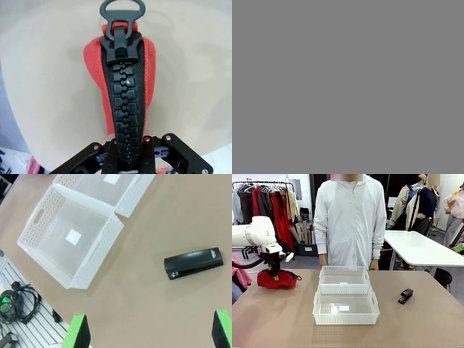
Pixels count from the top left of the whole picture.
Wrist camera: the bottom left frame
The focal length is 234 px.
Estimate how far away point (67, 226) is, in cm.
67.6
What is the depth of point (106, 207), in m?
0.54
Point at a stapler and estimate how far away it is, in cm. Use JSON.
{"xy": [193, 263], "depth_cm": 45.0}
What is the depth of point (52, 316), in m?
0.75
